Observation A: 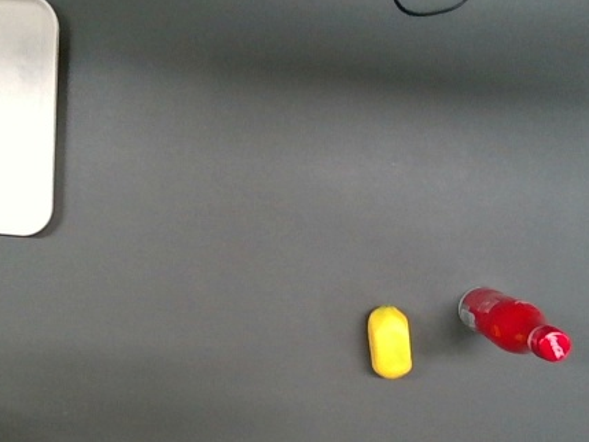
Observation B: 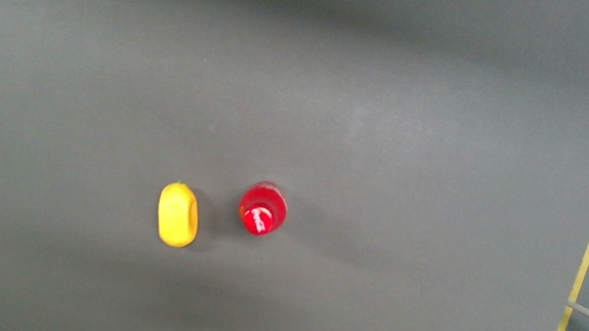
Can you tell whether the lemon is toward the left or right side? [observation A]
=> Right.
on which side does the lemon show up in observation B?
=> Left.
